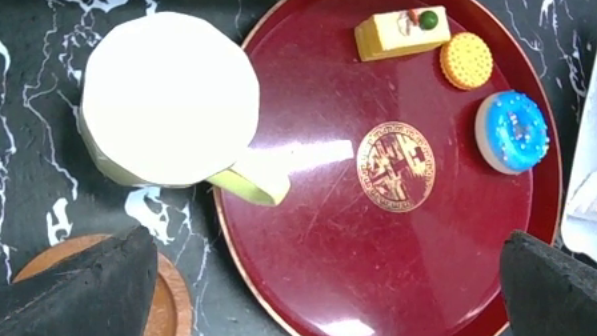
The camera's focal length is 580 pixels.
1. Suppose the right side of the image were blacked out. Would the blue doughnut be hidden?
yes
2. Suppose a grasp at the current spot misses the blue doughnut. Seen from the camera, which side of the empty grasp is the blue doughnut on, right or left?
right
